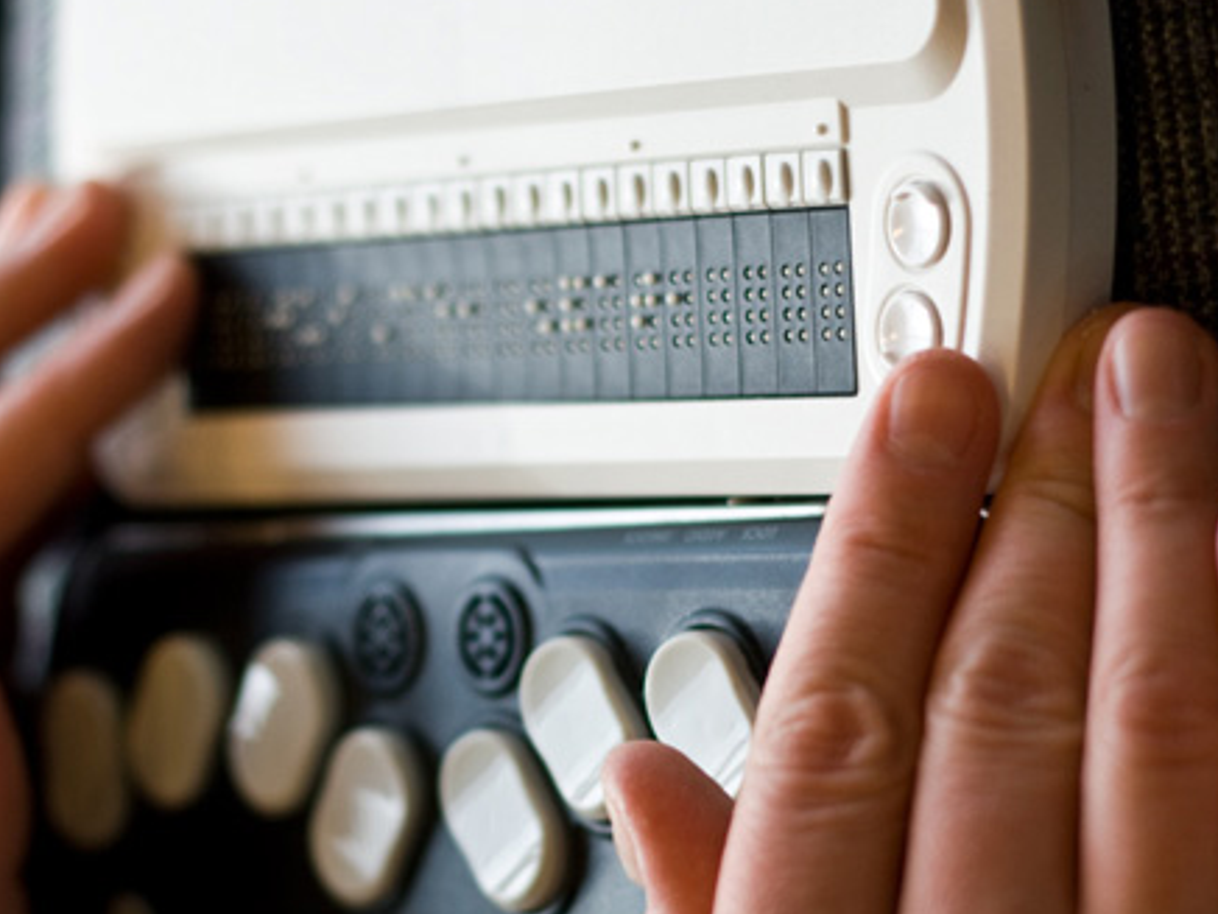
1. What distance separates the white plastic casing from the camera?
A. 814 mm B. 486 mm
B.
